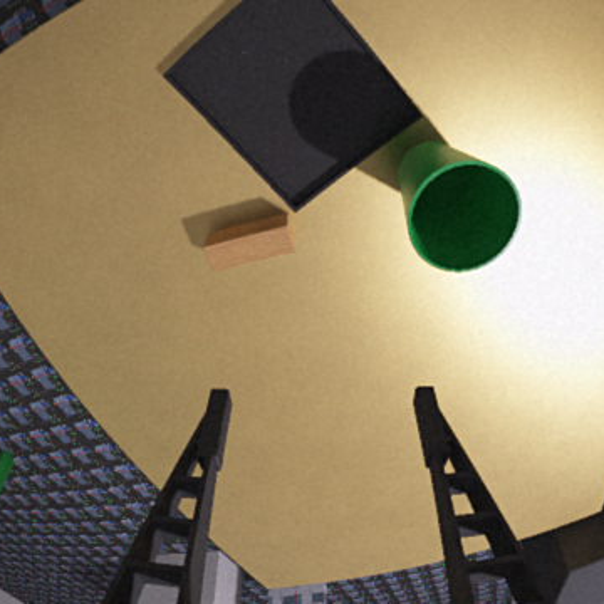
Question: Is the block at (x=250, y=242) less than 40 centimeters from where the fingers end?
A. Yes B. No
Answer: A.

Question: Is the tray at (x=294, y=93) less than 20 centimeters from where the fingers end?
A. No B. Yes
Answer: A.

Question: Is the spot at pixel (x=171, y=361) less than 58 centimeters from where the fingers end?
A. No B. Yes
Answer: B.

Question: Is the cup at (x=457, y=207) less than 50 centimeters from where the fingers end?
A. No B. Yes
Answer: B.

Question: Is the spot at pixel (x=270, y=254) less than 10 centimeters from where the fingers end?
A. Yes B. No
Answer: B.

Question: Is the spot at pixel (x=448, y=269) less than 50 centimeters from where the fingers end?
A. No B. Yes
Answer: B.

